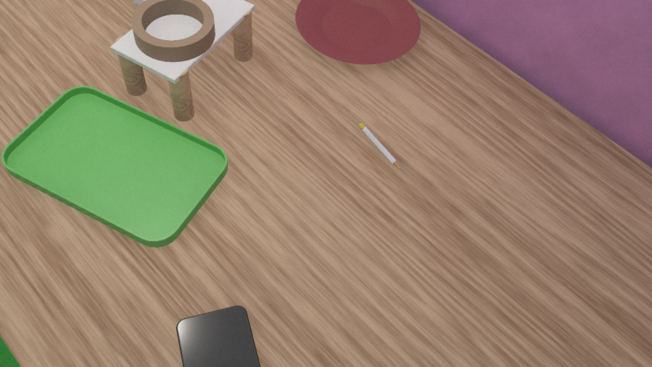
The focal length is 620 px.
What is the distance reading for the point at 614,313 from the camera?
702 millimetres

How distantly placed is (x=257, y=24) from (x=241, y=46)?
0.289ft

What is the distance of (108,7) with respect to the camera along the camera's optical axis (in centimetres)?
92.8

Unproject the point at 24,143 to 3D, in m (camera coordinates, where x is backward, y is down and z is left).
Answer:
(-0.769, -0.049, 0.375)

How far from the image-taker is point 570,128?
86.1cm

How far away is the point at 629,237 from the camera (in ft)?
2.507

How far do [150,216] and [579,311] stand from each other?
50.4 centimetres

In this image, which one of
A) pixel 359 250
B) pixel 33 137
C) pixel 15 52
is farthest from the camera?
pixel 15 52

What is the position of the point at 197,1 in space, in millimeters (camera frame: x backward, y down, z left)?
(-789, -232, 164)

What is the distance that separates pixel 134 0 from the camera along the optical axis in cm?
93.1

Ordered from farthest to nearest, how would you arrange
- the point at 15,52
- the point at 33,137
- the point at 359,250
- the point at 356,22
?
the point at 356,22, the point at 15,52, the point at 33,137, the point at 359,250

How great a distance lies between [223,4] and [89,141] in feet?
0.825

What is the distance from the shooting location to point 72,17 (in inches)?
35.84

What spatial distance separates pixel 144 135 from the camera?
2.595 feet

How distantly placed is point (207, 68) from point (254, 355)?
16.76 inches

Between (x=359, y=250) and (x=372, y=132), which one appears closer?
(x=359, y=250)

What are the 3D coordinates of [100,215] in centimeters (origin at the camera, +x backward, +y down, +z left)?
(-70.6, 3.6, 25.8)

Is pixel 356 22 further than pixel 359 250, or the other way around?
pixel 356 22

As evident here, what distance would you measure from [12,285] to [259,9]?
20.88 inches

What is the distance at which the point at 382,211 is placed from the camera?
75.7cm

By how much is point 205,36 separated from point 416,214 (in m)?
0.338

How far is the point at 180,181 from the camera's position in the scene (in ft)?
2.476
